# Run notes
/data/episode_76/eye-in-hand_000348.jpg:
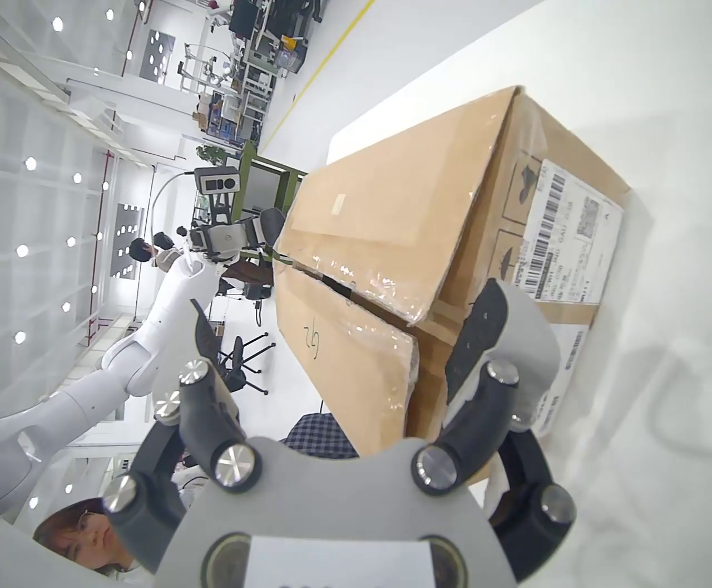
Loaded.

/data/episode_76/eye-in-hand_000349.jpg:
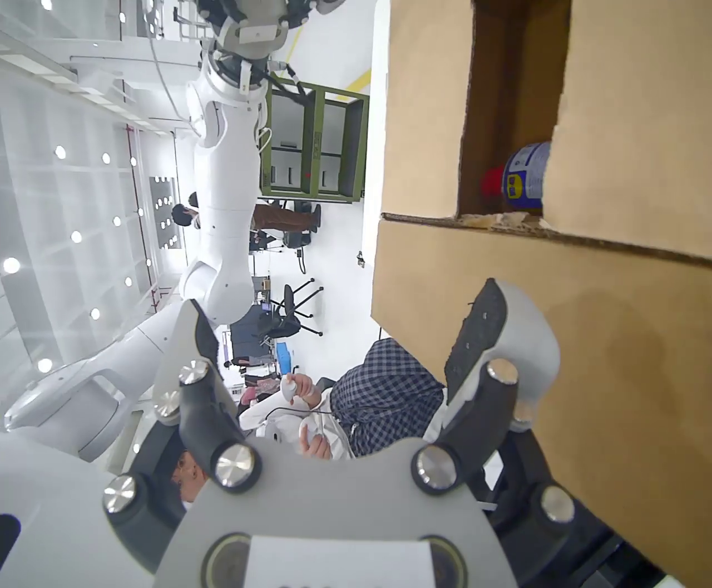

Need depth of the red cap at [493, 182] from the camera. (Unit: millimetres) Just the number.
283

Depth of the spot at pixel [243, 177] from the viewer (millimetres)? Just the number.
378

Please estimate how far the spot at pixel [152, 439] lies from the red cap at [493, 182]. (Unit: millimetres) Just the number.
340

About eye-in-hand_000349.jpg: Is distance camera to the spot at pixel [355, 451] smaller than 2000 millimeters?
yes

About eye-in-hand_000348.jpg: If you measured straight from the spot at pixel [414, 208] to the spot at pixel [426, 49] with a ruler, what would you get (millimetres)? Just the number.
1797

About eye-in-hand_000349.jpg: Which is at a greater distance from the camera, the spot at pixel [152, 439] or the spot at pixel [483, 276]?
spot at pixel [483, 276]

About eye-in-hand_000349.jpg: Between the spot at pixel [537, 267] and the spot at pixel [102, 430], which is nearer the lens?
spot at pixel [537, 267]

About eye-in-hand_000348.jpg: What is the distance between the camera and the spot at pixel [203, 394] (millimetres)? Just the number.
72

